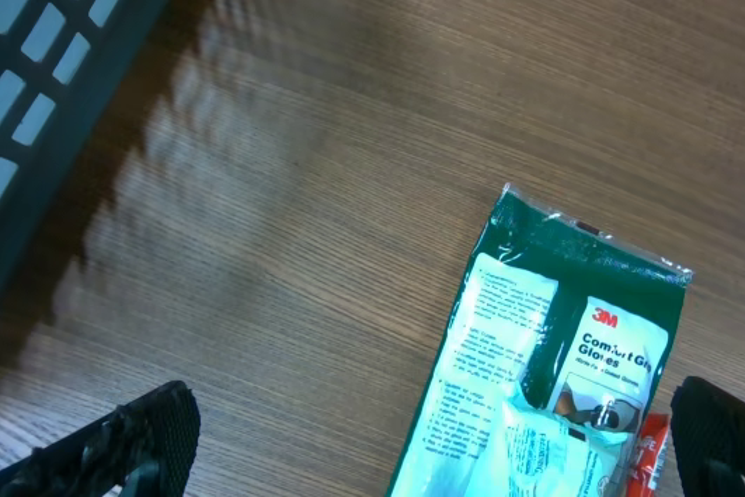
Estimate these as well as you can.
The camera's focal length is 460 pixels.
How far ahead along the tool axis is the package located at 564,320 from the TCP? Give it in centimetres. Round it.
15
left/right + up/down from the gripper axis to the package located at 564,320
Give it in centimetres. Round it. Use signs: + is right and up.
[+8, -9]
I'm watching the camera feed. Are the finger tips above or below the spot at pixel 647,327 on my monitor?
below
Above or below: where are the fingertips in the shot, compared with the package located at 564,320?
below
